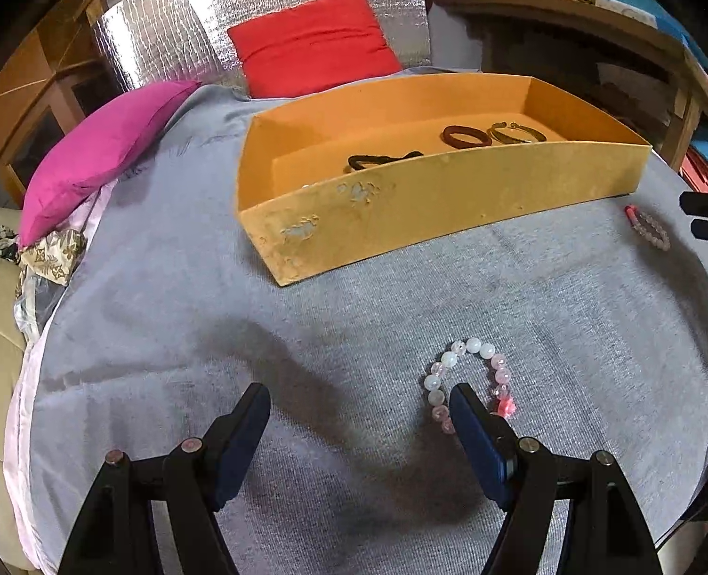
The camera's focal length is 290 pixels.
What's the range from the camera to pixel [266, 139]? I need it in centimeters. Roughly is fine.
27

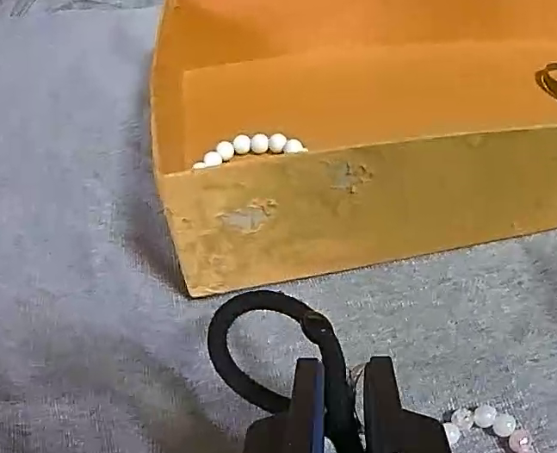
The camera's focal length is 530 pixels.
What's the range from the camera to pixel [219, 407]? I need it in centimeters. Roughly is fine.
17

